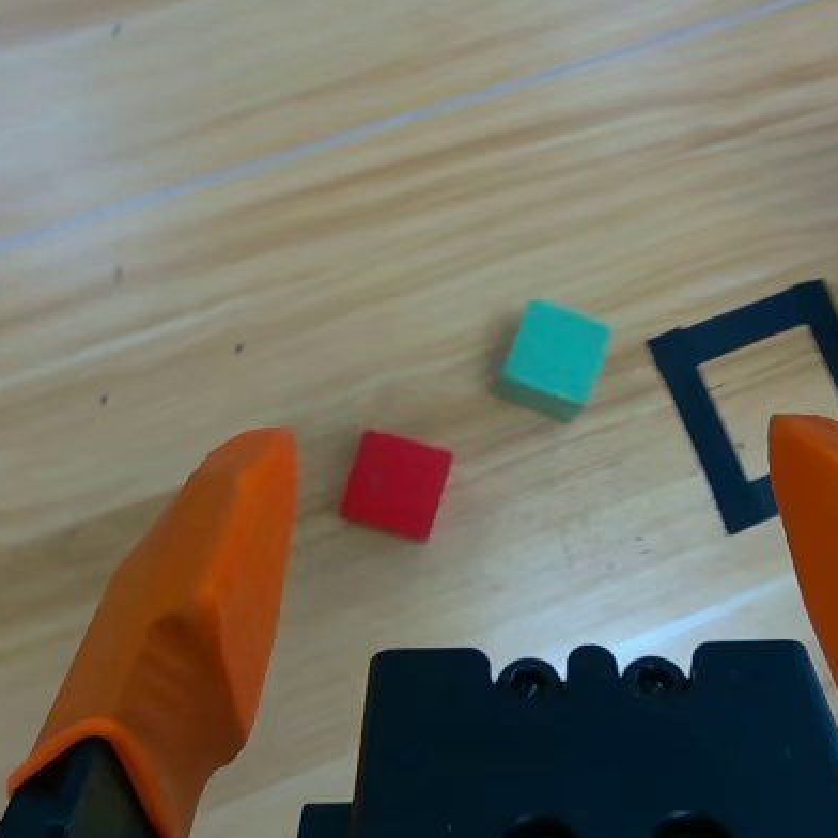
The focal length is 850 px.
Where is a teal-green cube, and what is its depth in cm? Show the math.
Pixel: (554, 366)
Edge pixels: (513, 344), (597, 378)
Apparent span = √((597 − 513)² + (378 − 344)²) = 91 px
True span ≈ 4.0 cm
Distance from the camera = focal length × true span ÷ apparent span = 850 × 4.0 ÷ 91 = 37.4 cm
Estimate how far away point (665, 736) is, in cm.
7.2
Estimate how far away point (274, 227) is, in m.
0.42
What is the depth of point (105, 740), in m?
0.08
